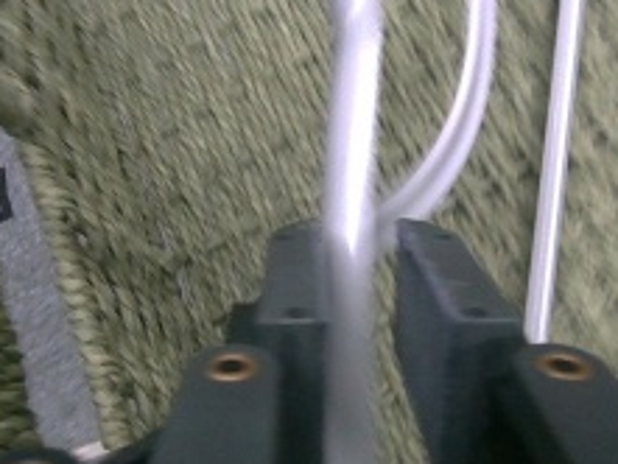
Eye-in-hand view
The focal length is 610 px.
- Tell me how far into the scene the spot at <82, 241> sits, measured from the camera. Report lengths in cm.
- 14.5 centimeters
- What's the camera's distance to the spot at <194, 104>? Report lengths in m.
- 0.210 meters
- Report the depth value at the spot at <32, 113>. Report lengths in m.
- 0.147 meters
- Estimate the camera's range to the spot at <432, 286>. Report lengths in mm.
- 83 millimeters
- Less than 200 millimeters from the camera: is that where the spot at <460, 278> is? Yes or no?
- Yes
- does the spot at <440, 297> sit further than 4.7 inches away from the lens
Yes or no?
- No
